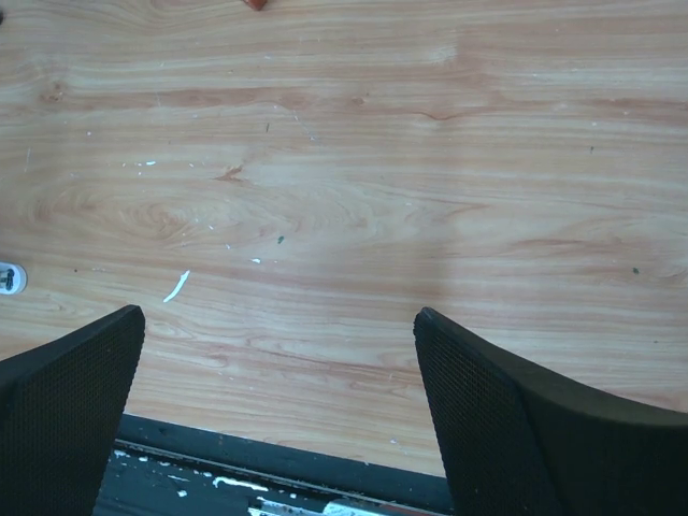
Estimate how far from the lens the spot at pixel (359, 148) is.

About 13.4in.

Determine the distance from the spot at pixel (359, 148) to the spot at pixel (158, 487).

About 12.3in.

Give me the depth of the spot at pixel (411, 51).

About 13.3in.

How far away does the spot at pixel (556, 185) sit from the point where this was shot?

About 12.5in.

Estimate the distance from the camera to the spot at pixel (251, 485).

About 13.7in.

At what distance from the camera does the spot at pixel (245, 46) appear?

About 14.2in.

